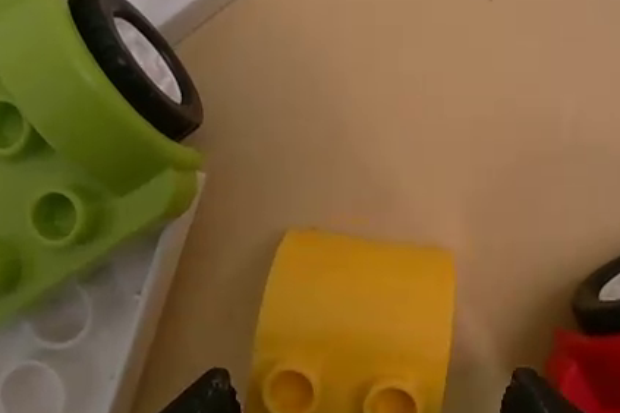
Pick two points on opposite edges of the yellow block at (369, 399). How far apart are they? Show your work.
True size ≈ 3.0 cm
Edges: (251, 382), (438, 410)
Size in pixels = √((438 - 251)² + (410 - 382)²) = 189 px
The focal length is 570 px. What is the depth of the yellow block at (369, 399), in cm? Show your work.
Distance = focal length · true size / size in pixels = 570 · 3.0 / 189 = 9.0 cm
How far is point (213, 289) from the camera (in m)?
0.115
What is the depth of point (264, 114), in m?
0.114
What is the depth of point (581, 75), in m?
0.110
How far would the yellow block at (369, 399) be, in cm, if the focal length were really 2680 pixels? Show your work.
Distance = focal length · true size / size in pixels = 2680 · 3.0 / 189 = 42.5 cm
